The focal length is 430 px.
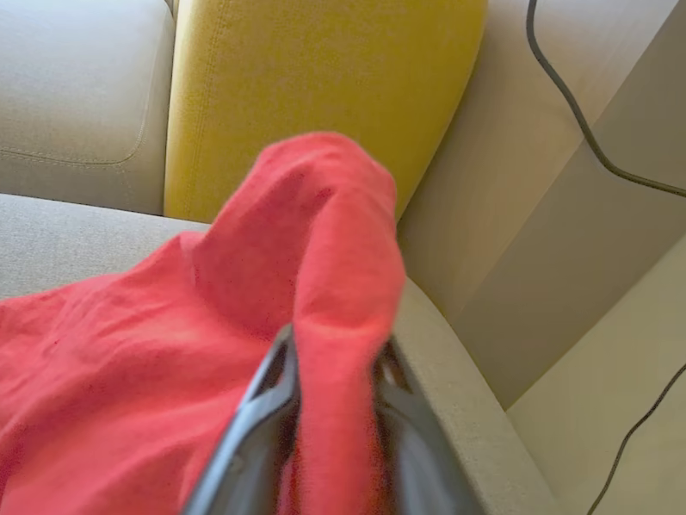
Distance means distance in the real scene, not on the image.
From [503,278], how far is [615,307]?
0.161m

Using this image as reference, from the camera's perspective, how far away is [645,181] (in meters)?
0.408

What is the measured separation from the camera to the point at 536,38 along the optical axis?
0.447 m

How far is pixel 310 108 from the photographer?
459mm

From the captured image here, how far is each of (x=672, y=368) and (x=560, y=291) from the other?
0.134 m

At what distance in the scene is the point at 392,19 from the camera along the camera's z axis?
1.423 ft

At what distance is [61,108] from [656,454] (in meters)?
0.806

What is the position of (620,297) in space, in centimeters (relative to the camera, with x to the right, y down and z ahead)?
(32.1, 4.7, 49.6)

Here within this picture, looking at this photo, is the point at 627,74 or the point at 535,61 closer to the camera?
the point at 627,74

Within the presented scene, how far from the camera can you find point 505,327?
0.495 meters

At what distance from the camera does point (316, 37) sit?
0.428m

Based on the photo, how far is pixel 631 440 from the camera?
46.5cm

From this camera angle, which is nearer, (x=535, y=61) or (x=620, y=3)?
(x=620, y=3)

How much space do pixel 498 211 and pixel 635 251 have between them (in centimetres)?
15.2

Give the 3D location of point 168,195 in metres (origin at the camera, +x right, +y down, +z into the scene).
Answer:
(-0.219, -0.078, 0.533)

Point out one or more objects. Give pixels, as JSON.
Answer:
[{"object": "red garment", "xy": [121, 384]}]

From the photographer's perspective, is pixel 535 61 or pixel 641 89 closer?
pixel 641 89

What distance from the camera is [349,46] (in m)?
0.436
